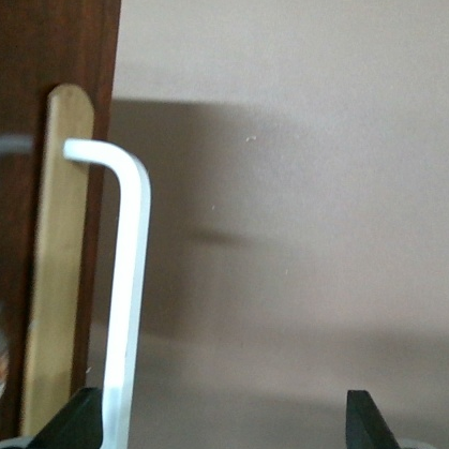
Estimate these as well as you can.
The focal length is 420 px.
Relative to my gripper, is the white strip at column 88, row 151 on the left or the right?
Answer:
left
